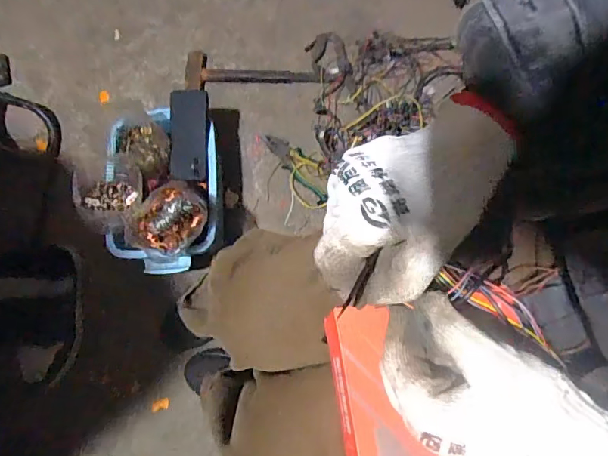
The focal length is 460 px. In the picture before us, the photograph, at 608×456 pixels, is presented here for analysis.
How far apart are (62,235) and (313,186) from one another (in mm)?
504

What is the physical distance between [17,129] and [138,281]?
1.300ft

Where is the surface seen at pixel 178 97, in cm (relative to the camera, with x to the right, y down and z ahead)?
(-21.5, -22.4, 77.9)

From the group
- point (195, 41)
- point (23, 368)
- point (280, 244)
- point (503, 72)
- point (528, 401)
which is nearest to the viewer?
point (528, 401)

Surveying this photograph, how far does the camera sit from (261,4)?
1018 millimetres

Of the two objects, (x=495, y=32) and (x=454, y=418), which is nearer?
(x=454, y=418)

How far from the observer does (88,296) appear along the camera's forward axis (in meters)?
0.848

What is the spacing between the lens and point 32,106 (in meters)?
0.949

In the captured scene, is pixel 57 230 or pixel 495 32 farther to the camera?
pixel 57 230

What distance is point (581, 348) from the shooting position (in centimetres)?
35.8

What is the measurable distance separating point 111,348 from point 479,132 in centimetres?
81.7

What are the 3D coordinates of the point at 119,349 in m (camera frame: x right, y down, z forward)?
(-0.352, 0.234, 0.873)

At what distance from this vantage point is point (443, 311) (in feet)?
0.881

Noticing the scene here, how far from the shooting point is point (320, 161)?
92.2cm

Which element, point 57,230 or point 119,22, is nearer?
point 57,230

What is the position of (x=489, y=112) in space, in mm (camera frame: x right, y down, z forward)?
(109, -68, 269)

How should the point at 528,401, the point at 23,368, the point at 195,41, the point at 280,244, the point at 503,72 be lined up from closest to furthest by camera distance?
the point at 528,401, the point at 503,72, the point at 280,244, the point at 23,368, the point at 195,41

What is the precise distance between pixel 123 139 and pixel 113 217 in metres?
0.144

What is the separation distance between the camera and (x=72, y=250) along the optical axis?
89.4 cm

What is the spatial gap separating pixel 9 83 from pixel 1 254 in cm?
40.3

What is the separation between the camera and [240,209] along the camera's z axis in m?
0.918

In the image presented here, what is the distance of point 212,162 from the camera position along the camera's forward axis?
0.800 meters

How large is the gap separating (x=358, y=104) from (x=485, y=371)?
0.782m
